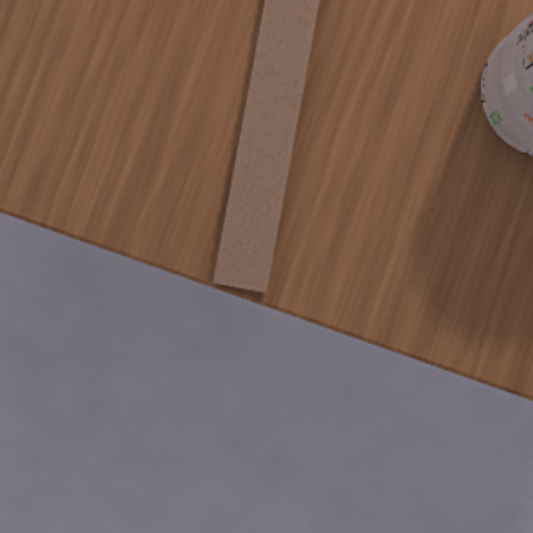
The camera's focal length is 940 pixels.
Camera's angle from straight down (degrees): 2
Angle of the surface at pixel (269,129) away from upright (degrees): 90
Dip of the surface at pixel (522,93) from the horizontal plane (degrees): 90
